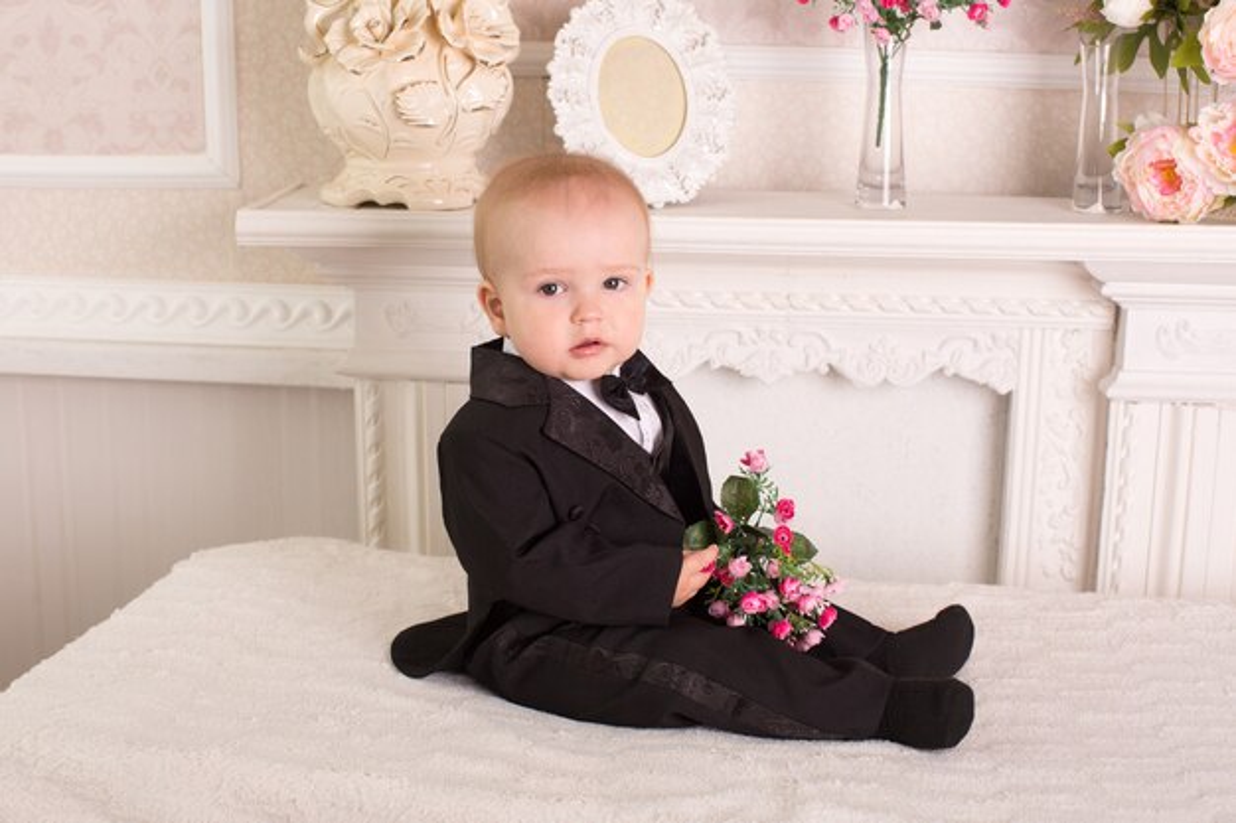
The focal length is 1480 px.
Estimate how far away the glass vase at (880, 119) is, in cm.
227.3
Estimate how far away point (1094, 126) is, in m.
2.283
